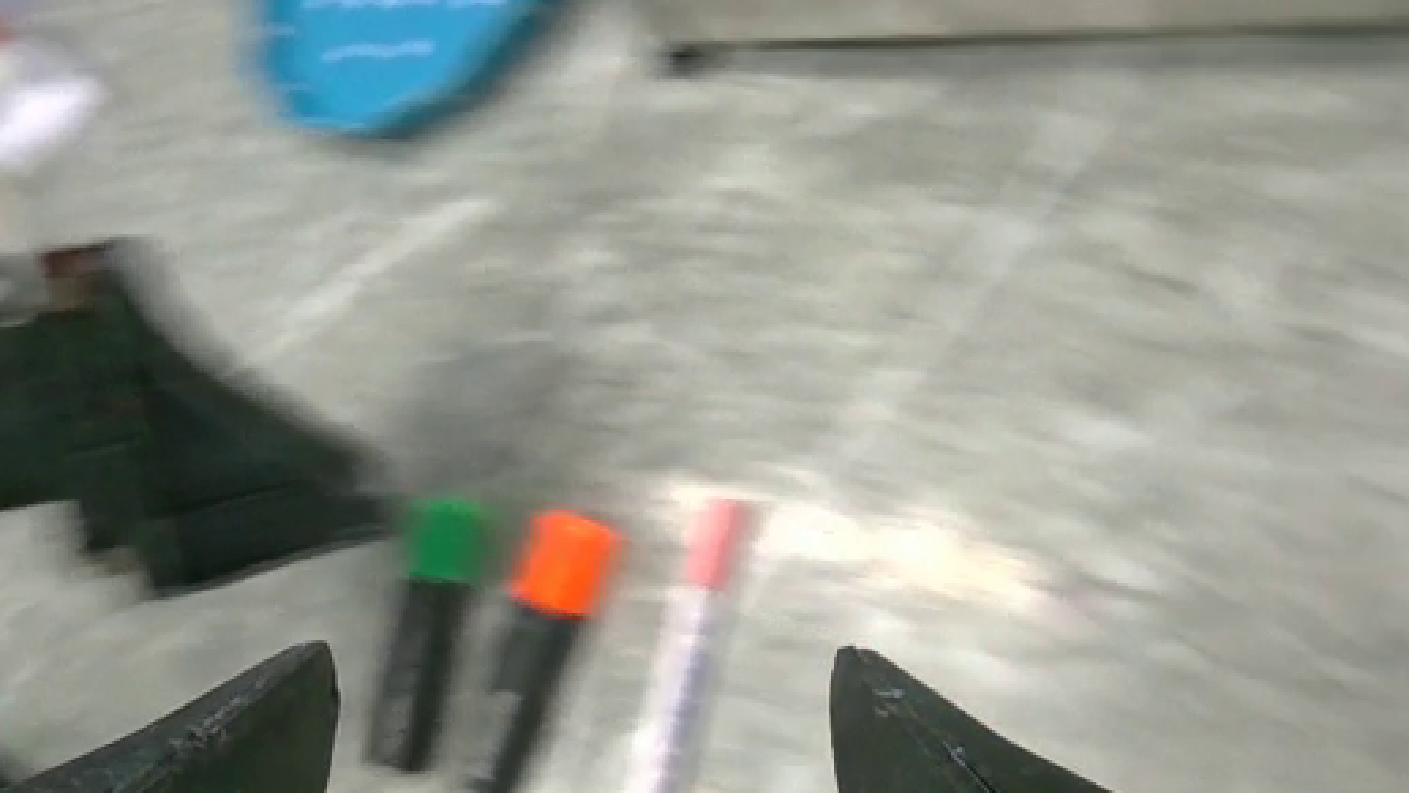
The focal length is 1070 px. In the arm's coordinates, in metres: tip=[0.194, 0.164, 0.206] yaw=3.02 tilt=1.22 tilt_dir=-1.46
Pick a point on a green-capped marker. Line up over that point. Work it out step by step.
Green-capped marker: at (445, 527)
Spot straight below the gripper: (966, 762)
Gap right in the picture: about -0.182 m
Gap up in the picture: about 0.095 m
Picture right, in the arm's axes = (cos(yaw), sin(yaw)) = (cos(3.02), sin(3.02)) = (-0.993, 0.121)
Picture up, in the arm's axes = (-sin(yaw), cos(yaw)) = (-0.121, -0.993)
Move = gap right * picture right + gap up * picture up = -0.182 * (-0.993, 0.121) + 0.095 * (-0.121, -0.993) = (0.169, -0.116) m
Target = tip + move = (0.194, 0.164) + (0.169, -0.116) = (0.363, 0.048) m
Distance to move = sqrt(0.169^2 + (-0.116)^2) = 0.205 m
Already lined up (within 0.02 m)? 0.205 >= 0.02, so no
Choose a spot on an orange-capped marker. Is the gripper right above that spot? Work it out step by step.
Orange-capped marker: at (568, 568)
Spot straight below the gripper: (966, 762)
Gap right in the picture: about -0.126 m
Gap up in the picture: about 0.071 m
Picture right, in the arm's axes = (cos(yaw), sin(yaw)) = (cos(3.02), sin(3.02)) = (-0.993, 0.121)
Picture up, in the arm's axes = (-sin(yaw), cos(yaw)) = (-0.121, -0.993)
Move = gap right * picture right + gap up * picture up = -0.126 * (-0.993, 0.121) + 0.071 * (-0.121, -0.993) = (0.117, -0.086) m
Target = tip + move = (0.194, 0.164) + (0.117, -0.086) = (0.311, 0.078) m
Distance to move = sqrt(0.117^2 + (-0.086)^2) = 0.145 m
Lined up (within 0.02 m)? 0.145 >= 0.02, so no
